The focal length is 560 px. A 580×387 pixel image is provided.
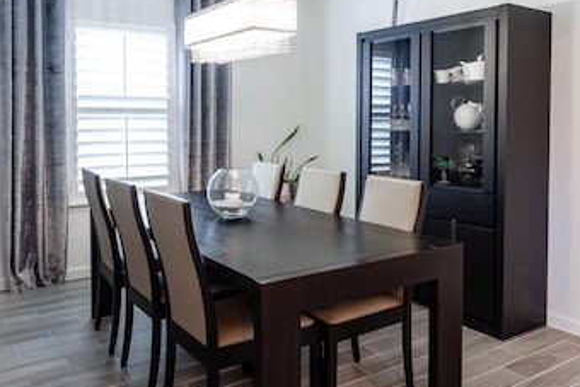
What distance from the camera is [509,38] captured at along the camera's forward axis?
10.1 feet

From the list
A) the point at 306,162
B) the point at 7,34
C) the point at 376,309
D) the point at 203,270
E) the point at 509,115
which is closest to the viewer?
the point at 203,270

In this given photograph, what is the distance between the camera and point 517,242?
3.26 meters

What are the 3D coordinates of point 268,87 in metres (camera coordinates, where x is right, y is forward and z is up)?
(-0.20, 5.21, 0.99)

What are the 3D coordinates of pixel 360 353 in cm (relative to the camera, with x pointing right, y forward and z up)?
(38, 308, -85)

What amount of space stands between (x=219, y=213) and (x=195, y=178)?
187 cm

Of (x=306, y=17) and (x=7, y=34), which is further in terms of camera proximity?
(x=306, y=17)

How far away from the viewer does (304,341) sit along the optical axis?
2.20 meters

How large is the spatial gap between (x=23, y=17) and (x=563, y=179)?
3.70m

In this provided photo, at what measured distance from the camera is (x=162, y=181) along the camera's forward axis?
4747 mm

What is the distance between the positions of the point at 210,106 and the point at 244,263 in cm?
290

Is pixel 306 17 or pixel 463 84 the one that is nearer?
pixel 463 84

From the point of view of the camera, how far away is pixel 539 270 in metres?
3.40

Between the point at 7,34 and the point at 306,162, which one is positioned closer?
the point at 7,34

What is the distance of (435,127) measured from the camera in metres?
3.63

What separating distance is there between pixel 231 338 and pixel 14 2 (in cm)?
310

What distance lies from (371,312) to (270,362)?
72 cm

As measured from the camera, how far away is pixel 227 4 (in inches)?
107

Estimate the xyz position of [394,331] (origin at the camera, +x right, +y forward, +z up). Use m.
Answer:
(0.62, 3.40, -0.81)

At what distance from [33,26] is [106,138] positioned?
985 mm

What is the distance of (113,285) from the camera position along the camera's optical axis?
3042 mm

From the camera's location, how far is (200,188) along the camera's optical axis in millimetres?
4830

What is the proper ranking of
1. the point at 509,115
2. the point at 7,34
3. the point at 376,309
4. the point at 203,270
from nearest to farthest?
the point at 203,270, the point at 376,309, the point at 509,115, the point at 7,34
